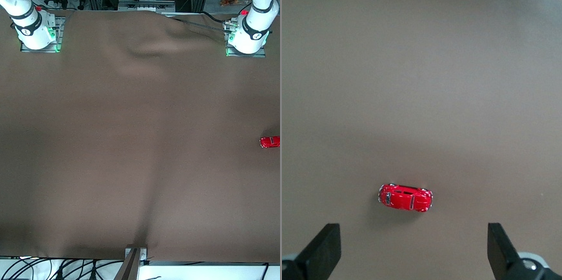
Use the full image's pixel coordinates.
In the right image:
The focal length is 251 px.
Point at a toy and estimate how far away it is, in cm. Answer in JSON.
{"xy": [406, 197], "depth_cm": 50.1}
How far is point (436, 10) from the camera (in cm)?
49.6
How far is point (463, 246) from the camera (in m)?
0.54
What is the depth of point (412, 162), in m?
0.53
